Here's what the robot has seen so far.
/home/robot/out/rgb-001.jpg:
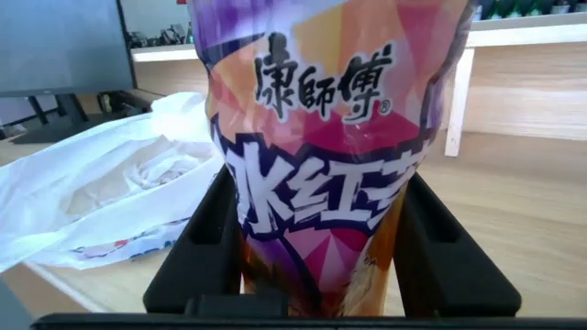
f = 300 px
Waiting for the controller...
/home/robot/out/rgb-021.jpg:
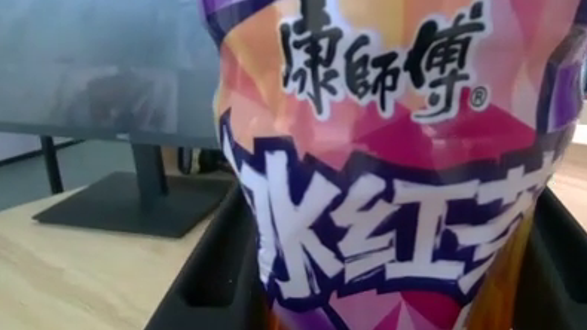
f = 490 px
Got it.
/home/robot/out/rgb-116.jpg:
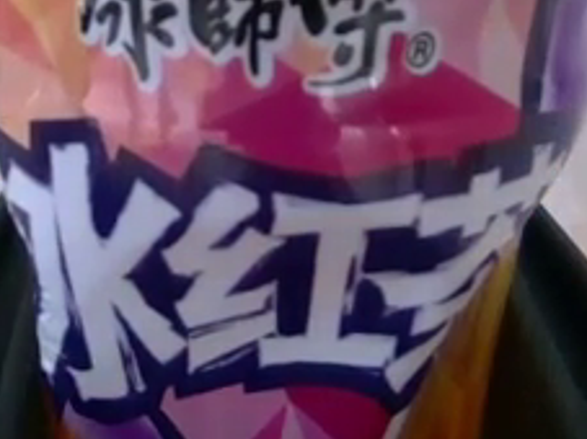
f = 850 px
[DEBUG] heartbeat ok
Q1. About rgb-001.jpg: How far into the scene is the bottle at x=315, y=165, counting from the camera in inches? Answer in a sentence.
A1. The camera is 2.6 inches from the bottle at x=315, y=165.

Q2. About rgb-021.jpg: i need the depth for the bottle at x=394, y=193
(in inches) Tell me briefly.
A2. Estimated at 2.5 inches.

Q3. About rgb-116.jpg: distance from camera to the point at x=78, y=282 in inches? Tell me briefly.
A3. 2.8 inches, roughly.

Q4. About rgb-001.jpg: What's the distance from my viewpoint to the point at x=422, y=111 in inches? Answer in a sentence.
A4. It's roughly 2.5 inches from the lens.

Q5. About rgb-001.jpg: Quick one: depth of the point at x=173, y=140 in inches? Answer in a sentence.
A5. It's about 16.1 inches away.

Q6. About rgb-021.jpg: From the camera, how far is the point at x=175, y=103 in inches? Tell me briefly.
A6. Looks like 26.2 inches.

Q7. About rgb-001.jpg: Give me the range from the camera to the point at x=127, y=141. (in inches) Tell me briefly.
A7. Somewhere near 19.7 inches.

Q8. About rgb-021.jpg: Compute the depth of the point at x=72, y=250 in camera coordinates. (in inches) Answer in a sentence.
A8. I'd say 24.7 inches.

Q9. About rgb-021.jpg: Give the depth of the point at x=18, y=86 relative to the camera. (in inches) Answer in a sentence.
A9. The point at x=18, y=86 sits about 29.1 inches away.

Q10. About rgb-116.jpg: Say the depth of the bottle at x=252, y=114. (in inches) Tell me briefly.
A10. Looks like 2.4 inches.

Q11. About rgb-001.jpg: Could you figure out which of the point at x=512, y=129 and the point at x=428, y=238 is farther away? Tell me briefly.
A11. the point at x=512, y=129

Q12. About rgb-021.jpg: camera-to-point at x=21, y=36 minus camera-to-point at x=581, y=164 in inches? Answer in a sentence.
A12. The point at x=21, y=36 sits 7.9 inches further back.

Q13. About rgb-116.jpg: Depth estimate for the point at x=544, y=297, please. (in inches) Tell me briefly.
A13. About 3.8 inches.

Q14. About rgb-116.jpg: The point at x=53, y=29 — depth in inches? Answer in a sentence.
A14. It's about 2.4 inches away.

